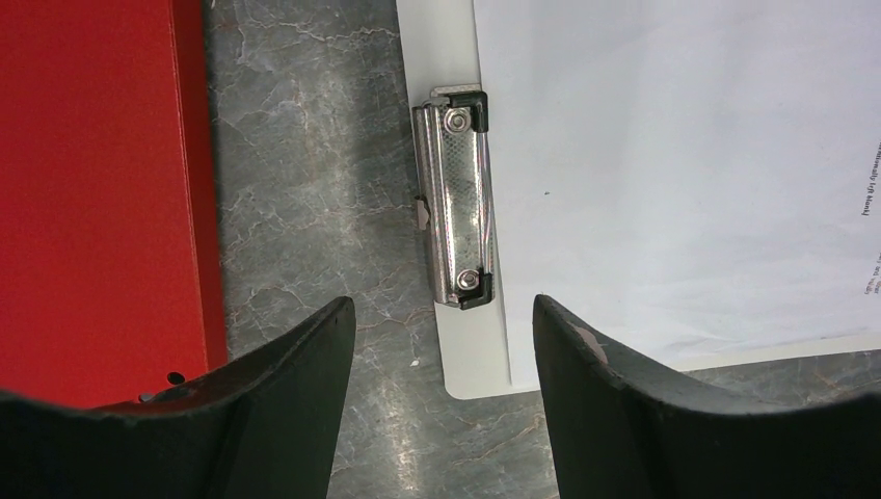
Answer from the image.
TCP advance needed to reach the metal clip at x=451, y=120: 0.075 m
distance, fingertips to the red folder: 0.143 m
hand lateral shift for the metal clip: right: 0.004 m
the sheet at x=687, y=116 left or right of hand: right
gripper approach offset of the sheet: 0.081 m
